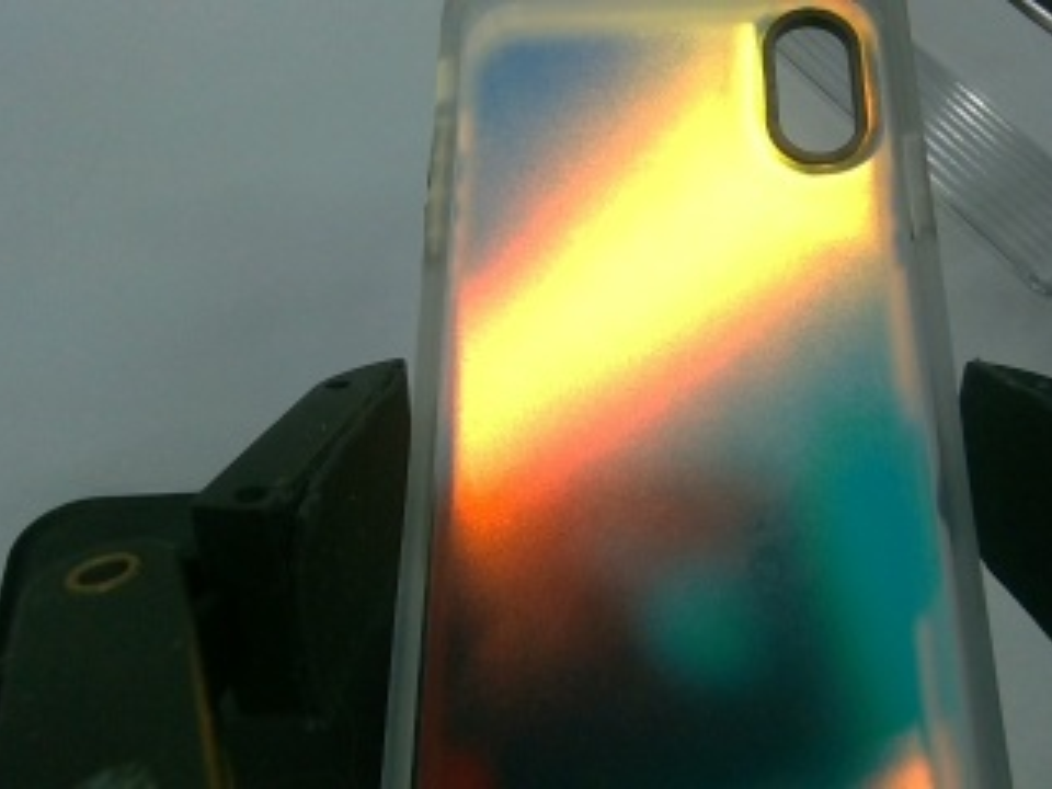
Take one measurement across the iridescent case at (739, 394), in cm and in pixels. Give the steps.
Actual size ≈ 6.6 cm
Endpoints: (419, 394), (948, 394)
Size in pixels = 948 - 419 = 529 px
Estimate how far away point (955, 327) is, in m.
0.25
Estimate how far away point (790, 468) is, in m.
0.08
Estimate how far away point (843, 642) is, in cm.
8.0
